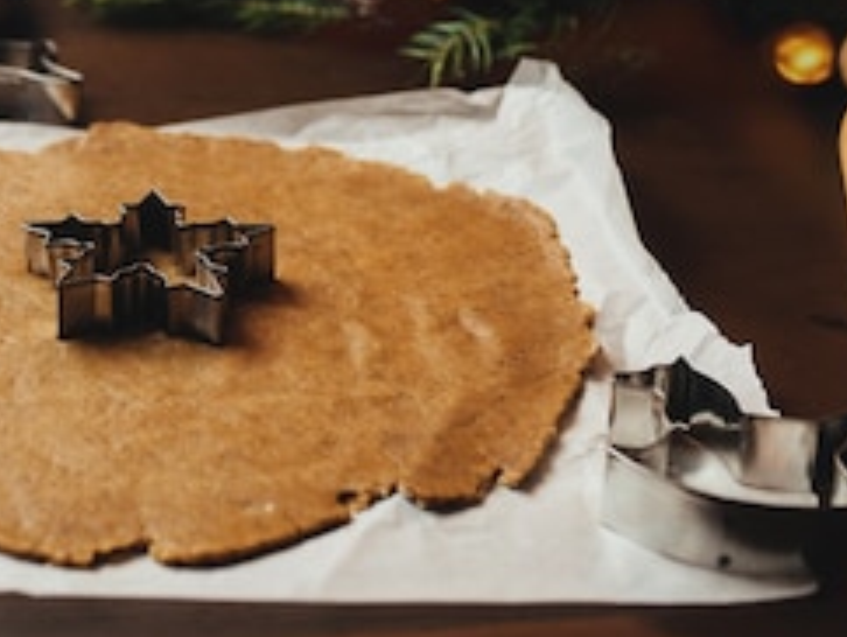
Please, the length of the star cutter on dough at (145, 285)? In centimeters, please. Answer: 7.1
